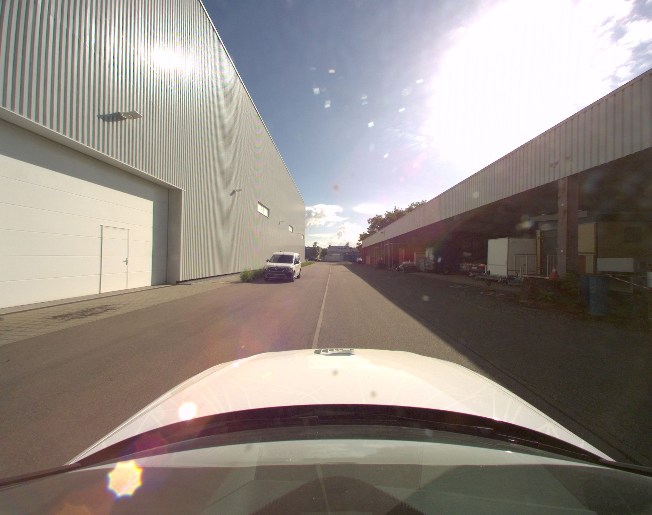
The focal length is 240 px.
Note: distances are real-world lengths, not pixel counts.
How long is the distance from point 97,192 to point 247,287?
20.1 ft

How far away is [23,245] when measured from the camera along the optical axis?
632 centimetres

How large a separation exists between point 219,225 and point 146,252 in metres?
5.42

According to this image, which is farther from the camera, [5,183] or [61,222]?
[61,222]

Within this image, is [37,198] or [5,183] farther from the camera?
[37,198]

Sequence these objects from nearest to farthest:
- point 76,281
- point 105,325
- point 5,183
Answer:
point 105,325
point 5,183
point 76,281

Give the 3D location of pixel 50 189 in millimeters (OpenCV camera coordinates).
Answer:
(-7570, -1844, 6855)

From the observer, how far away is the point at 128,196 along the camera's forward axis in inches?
370

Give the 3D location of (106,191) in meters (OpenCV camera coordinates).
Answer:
(-7.49, -2.24, 8.51)

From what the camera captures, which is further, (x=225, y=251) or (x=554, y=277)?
(x=225, y=251)

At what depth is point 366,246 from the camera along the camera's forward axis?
176 feet

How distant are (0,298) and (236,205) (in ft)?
42.5

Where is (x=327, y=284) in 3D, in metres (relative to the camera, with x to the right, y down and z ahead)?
(0.09, 1.53, 14.01)

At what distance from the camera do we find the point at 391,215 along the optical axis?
6955 cm

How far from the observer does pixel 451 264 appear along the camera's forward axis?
65.4 ft

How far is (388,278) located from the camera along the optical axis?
1681 cm

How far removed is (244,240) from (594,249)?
1952 cm

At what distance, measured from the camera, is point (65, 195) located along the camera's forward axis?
7.25 metres

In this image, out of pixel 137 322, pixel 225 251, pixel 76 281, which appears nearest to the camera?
pixel 137 322

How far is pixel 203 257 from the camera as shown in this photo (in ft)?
44.8

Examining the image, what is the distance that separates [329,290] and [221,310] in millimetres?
5667

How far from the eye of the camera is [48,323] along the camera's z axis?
4969 millimetres

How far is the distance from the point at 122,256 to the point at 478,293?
13.6 m
